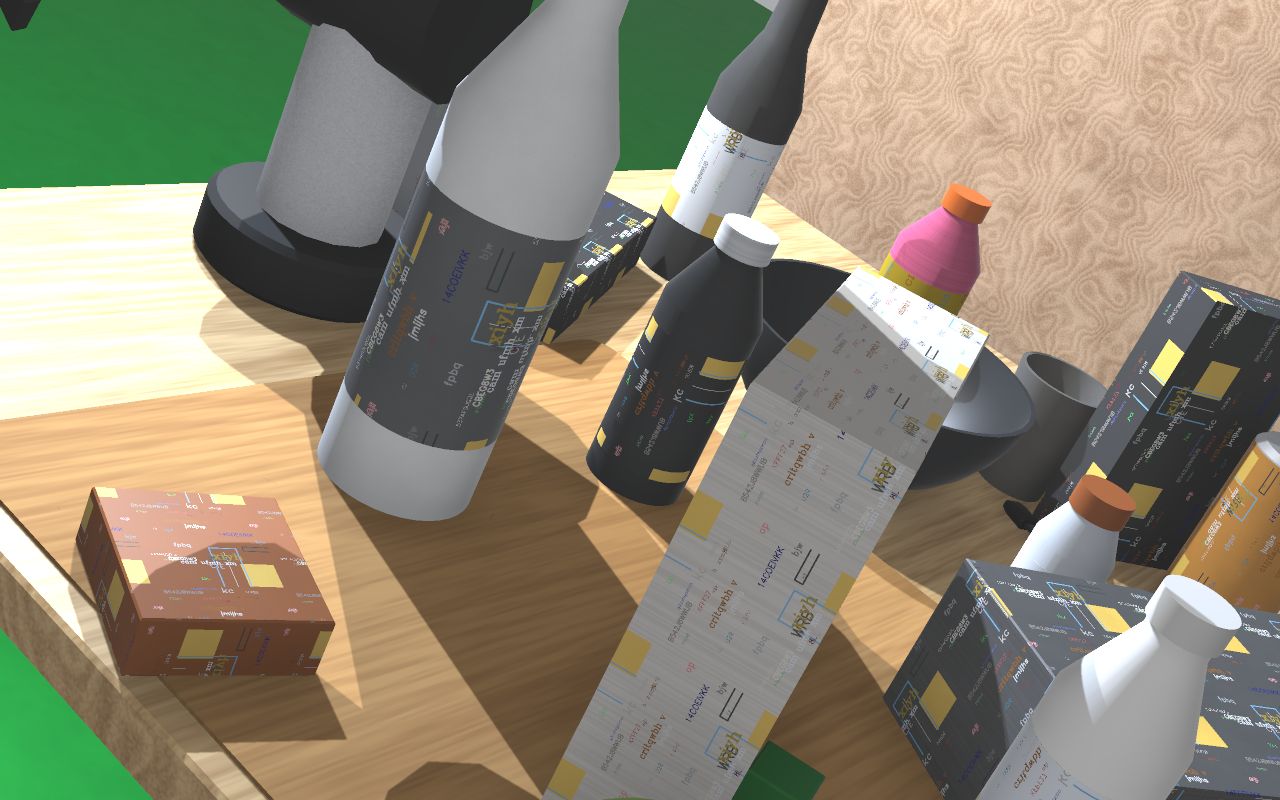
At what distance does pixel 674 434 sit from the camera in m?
0.863

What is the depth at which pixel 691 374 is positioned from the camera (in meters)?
0.848

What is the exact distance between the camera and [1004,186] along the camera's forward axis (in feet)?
4.287

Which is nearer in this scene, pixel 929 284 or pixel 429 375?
pixel 429 375

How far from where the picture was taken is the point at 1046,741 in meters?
0.617

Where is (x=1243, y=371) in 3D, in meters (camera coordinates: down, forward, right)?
(-0.017, 1.013, 0.358)

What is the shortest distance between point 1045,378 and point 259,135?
222.2 centimetres

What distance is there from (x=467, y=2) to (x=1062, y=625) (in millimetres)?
415

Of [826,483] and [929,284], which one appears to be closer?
[826,483]

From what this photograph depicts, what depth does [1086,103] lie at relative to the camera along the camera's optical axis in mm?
1261

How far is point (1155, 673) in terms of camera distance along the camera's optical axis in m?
0.598

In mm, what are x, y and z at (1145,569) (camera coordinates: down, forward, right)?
(107, 1079, 319)

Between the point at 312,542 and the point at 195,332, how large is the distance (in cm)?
17.1

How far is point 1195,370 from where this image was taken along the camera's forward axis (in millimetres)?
1000

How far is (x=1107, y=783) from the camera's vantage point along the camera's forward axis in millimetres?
603

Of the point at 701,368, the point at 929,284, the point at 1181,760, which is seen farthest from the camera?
the point at 929,284

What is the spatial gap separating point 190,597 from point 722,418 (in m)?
0.450
